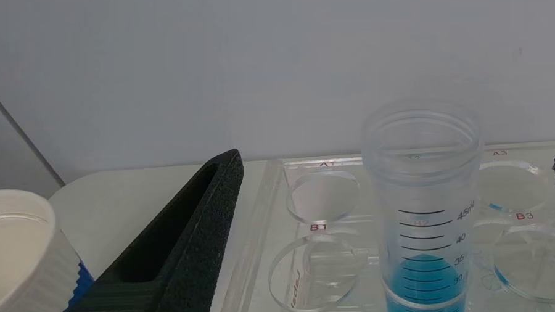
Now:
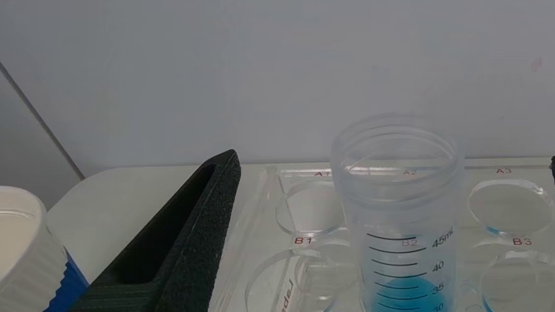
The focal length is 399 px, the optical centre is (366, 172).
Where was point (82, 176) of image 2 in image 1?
[62, 183]
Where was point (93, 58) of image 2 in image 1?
[74, 57]
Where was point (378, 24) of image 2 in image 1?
[372, 14]
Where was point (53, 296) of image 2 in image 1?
[72, 295]
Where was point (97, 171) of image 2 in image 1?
[79, 176]
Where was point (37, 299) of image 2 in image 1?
[59, 299]
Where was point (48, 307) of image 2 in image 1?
[68, 308]
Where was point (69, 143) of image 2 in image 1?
[48, 148]
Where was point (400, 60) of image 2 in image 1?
[393, 49]
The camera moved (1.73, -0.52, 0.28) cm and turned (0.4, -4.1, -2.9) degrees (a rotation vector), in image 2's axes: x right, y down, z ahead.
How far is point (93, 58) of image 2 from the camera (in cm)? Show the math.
Same point in image 1: (74, 57)
Lens distortion: small
With the camera's turn undone = (74, 57) rotated by (-0.4, 4.1, 2.9) degrees = (122, 52)
Disparity in x = 122 - 93 = 29 px
Pixels from centre = 122 - 366 = -244 px
Depth = (focal length * move right - pixels from centre * move ahead) / disparity = (399 * 1.73 - (-244) * 0.28) / 29 = (690.27 - (-68.32)) / 29 = 758.59 / 29 = 26.2 cm
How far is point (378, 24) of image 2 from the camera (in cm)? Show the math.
Same point in image 1: (372, 14)
Lens distortion: small
With the camera's turn undone = (372, 14) rotated by (-0.4, 4.1, 2.9) degrees = (409, 18)
Disparity in x = 409 - 378 = 31 px
Pixels from centre = 409 - 366 = 43 px
Depth = (focal length * move right - pixels from centre * move ahead) / disparity = (399 * 1.73 - 43 * 0.28) / 31 = (690.27 - 12.04) / 31 = 678.23 / 31 = 21.9 cm
